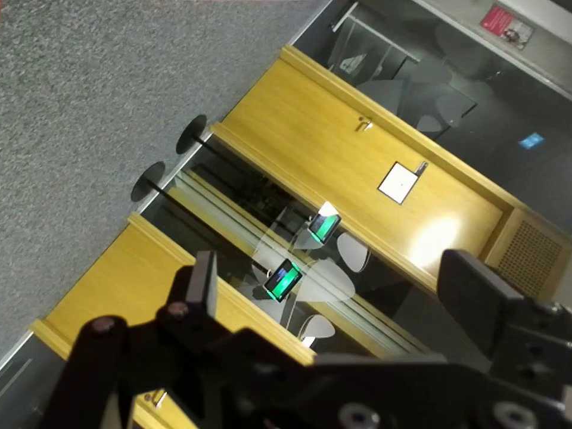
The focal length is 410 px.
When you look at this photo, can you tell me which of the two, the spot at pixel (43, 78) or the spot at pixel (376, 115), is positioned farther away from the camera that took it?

spot at pixel (376, 115)

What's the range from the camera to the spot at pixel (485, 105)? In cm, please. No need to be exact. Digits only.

414

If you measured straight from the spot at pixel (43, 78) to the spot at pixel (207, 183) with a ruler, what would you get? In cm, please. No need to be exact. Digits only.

189

